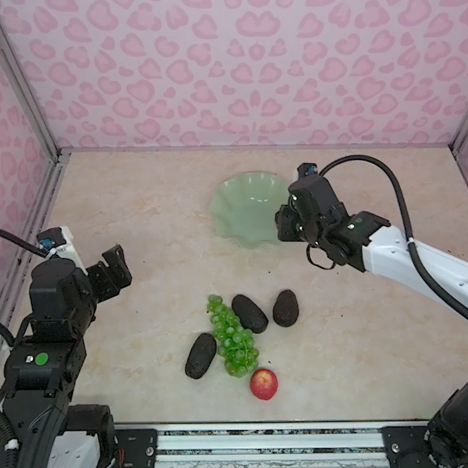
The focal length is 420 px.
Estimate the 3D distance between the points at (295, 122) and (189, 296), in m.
0.570
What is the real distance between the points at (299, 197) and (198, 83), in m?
0.547
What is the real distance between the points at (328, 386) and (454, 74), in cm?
81.7
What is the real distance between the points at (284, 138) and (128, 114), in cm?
45.1
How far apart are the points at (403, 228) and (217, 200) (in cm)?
54.1
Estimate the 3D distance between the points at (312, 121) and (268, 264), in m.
0.446
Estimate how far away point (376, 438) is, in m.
0.775
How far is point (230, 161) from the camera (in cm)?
121.1
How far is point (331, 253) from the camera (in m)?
0.640
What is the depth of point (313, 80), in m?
1.098
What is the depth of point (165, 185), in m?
1.160
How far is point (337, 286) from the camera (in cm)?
95.4
